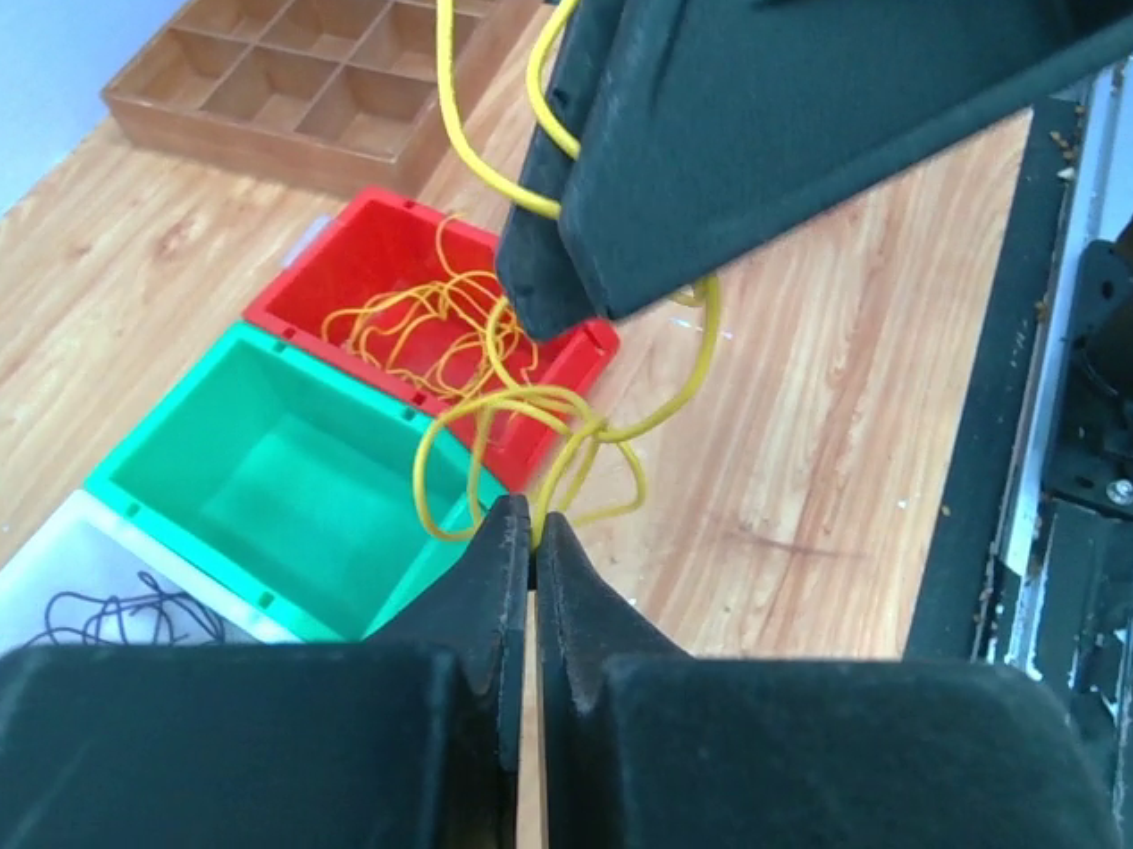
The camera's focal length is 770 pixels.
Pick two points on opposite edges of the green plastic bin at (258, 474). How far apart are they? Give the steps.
True size ≈ 11.9 cm
Edge pixels: (226, 586), (363, 385)
Size in the image = √((363 - 226)² + (586 - 385)²) = 243 px
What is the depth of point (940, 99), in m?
0.083
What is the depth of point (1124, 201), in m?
0.533
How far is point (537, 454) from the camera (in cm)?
43.1
